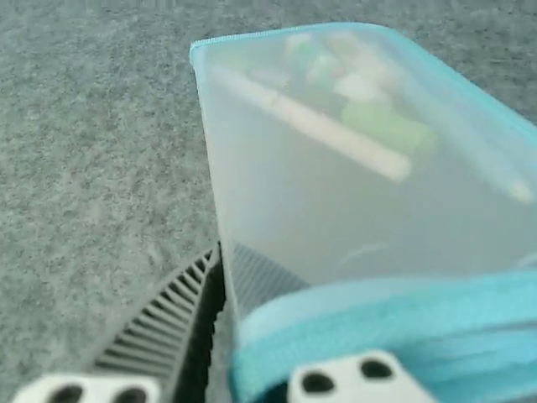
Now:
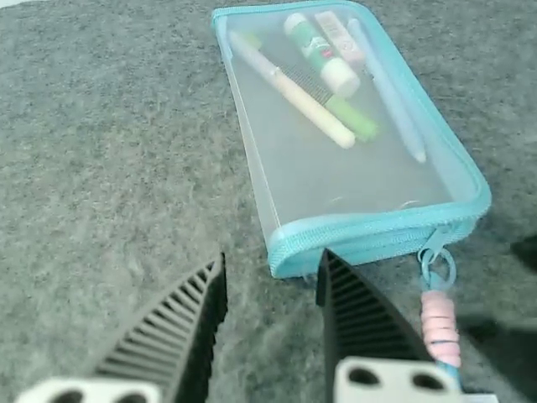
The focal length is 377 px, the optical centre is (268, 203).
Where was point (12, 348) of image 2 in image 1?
[29, 336]
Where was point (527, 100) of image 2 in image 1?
out of view
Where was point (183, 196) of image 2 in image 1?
[203, 175]
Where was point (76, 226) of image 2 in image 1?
[90, 206]
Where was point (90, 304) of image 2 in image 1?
[107, 291]
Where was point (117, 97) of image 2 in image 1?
[128, 60]
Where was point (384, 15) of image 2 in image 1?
out of view
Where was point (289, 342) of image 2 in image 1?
hidden
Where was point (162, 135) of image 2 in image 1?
[179, 104]
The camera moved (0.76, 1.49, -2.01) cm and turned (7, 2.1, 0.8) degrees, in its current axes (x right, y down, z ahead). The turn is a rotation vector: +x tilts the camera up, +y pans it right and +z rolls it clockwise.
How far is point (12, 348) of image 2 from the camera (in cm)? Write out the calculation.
Match in image 1: (29, 336)
Lens distortion: small
With the camera's turn undone = (29, 336) rotated by (-7, -2.1, -0.8) degrees = (-2, 398)
Shift in y = 398 - 348 = 50 px
Pixels from centre = 398 - 203 = 195 px
Depth = (focal length * move down - pixels from centre * move ahead) / shift = (377 * 1.49 - 195 * (-2.01)) / 50 = (561.73 - (-391.95)) / 50 = 953.68 / 50 = 19.1 cm
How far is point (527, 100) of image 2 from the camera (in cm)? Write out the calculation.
Match in image 1: out of view, so can't triangulate
Depth: about 27.0 cm
